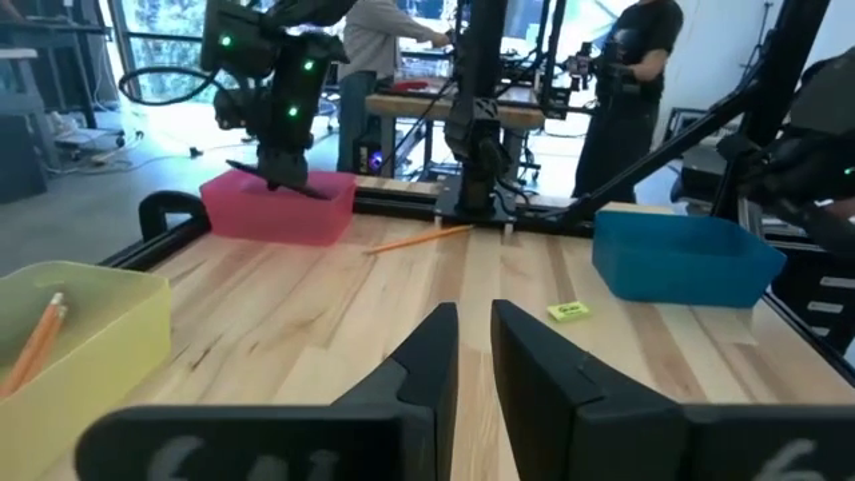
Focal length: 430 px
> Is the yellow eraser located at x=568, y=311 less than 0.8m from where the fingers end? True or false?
true
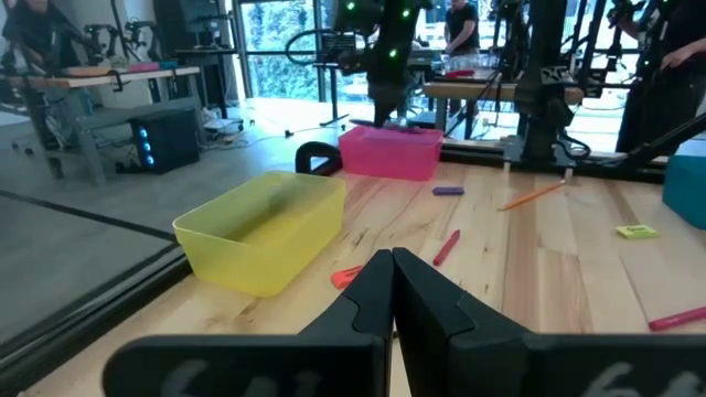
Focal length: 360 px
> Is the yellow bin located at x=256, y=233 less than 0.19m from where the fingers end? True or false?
false
